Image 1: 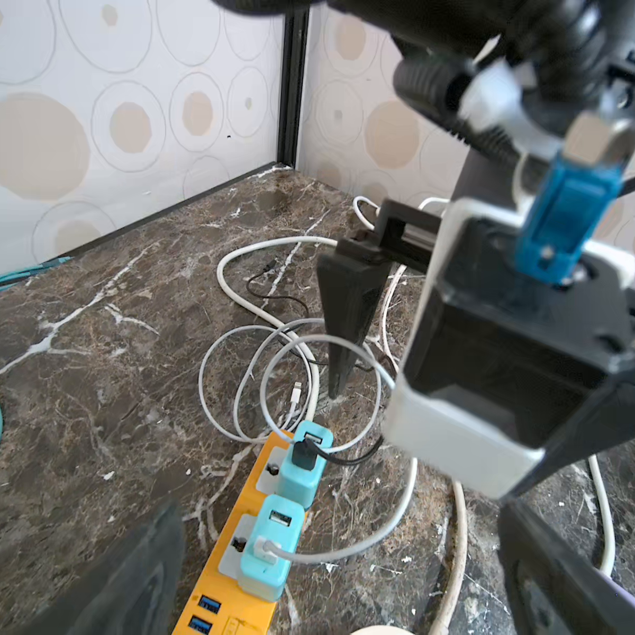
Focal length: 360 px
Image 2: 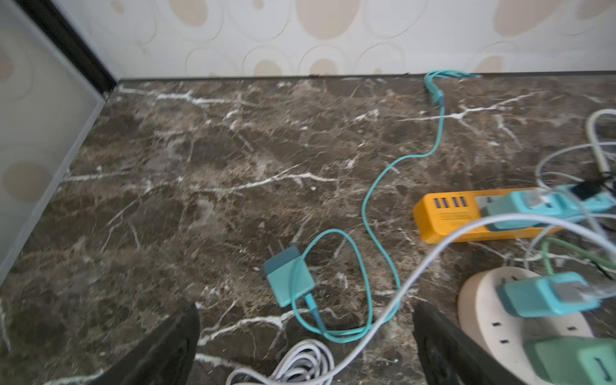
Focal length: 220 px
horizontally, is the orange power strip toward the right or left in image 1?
left

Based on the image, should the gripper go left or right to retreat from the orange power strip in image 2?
left

